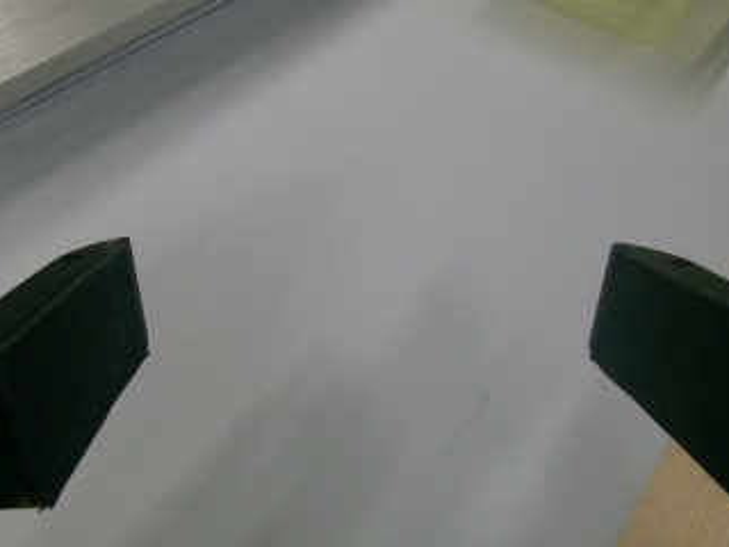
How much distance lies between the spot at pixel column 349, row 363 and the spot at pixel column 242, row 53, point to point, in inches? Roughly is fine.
Best guess: 6 in.

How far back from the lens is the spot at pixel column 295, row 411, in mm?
139 mm or so.

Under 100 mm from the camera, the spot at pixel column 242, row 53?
No.

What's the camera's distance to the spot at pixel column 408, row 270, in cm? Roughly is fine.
Approximately 17 cm.

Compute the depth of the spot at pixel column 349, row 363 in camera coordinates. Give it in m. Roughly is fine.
Close to 0.15 m.

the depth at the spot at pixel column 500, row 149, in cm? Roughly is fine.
Its depth is about 20 cm.

